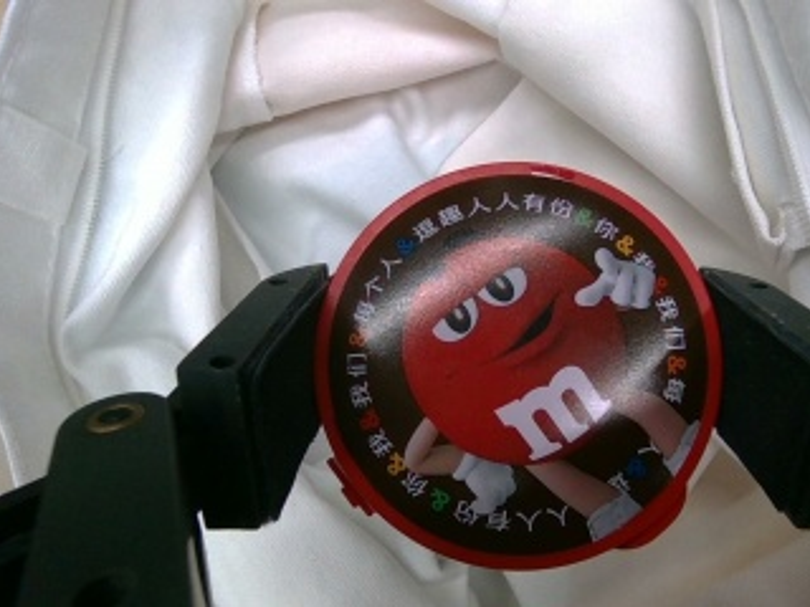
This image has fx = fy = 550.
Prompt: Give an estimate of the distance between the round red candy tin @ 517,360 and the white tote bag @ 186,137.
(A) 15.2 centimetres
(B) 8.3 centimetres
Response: A

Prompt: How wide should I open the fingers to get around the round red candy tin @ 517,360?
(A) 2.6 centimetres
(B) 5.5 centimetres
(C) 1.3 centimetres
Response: B

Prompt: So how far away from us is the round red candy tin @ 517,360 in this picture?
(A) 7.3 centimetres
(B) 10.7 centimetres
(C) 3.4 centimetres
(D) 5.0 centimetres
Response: A

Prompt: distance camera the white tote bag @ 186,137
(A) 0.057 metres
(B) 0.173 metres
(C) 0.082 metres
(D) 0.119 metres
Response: B

